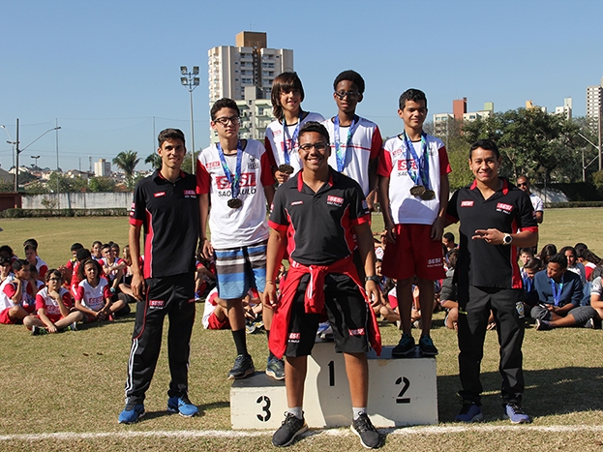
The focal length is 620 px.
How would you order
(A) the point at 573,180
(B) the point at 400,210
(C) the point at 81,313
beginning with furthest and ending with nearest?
(A) the point at 573,180 > (C) the point at 81,313 > (B) the point at 400,210

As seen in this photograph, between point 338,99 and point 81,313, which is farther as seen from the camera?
point 81,313

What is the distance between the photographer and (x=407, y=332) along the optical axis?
550cm

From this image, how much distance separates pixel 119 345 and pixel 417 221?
469 cm

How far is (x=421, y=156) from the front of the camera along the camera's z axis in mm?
5532

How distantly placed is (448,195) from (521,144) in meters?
57.8

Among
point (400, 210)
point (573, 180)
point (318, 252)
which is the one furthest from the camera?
point (573, 180)

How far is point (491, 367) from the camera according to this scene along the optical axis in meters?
6.70

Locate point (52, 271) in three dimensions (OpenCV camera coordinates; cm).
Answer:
(-394, 72, 988)

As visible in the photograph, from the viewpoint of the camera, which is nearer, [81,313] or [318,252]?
[318,252]

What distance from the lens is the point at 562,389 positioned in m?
5.80

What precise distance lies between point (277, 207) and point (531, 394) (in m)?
2.96

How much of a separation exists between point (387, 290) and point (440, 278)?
4.69 metres

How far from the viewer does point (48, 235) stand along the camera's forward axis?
30.4 metres

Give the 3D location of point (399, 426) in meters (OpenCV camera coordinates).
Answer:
(0.77, 1.58, 4.94)

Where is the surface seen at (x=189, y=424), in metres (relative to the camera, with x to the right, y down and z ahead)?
(-0.91, 1.61, 5.07)

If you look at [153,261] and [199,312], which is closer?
[153,261]

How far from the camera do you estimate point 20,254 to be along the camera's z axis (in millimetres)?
20730

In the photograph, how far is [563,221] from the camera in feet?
108

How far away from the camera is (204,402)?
225 inches

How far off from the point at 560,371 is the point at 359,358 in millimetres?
2941

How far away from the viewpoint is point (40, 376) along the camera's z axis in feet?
21.9

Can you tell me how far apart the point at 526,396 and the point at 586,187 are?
200ft
